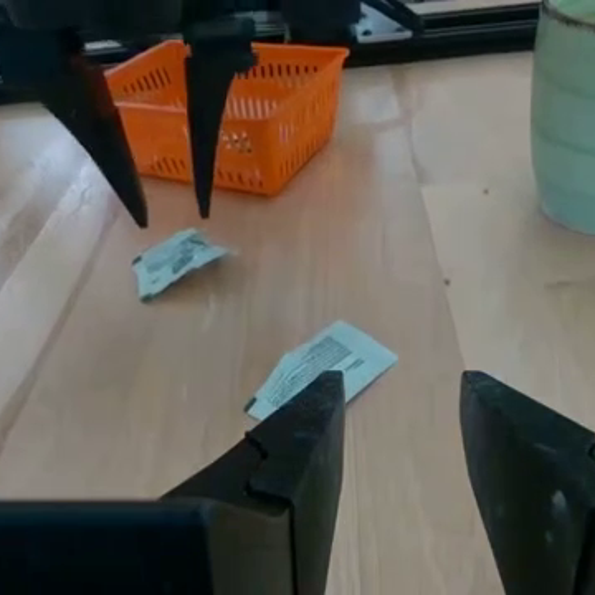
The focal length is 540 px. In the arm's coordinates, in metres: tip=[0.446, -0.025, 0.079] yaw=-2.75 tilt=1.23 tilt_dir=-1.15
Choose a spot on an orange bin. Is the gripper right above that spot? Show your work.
Orange bin: at (276, 126)
Going straight down, the gripper lands at: (409, 569)
Offset right in the picture ~ -0.053 m
Offset up in the picture ~ 0.220 m
Picture right, in the arm's axes = (cos(yaw), sin(yaw)) = (cos(-2.75), sin(-2.75)) = (-0.924, -0.382)
Picture up, in the arm's axes = (-sin(yaw), cos(yaw)) = (0.382, -0.924)
Move = offset right * picture right + offset up * picture up = -0.053 * (-0.924, -0.382) + 0.220 * (0.382, -0.924) = (0.133, -0.183) m
Goal = tip + move = (0.446, -0.025) + (0.133, -0.183) = (0.579, -0.208) m
Length of the move = sqrt(0.133**2 + (-0.183)**2) = 0.226 m
Lined up (within 0.02 m)? 0.226 >= 0.02, so no
